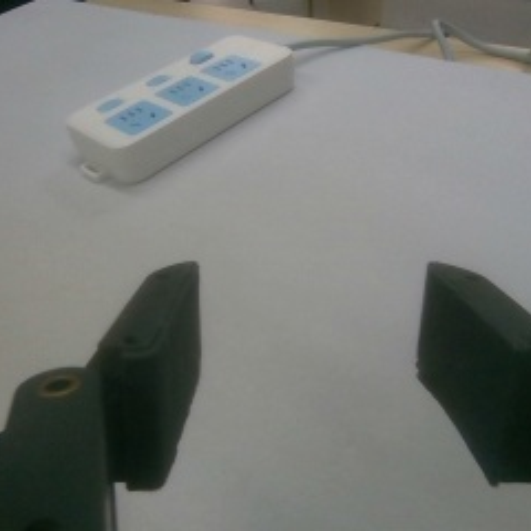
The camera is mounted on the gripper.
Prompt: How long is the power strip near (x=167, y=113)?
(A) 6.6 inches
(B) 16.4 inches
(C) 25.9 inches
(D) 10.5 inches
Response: A

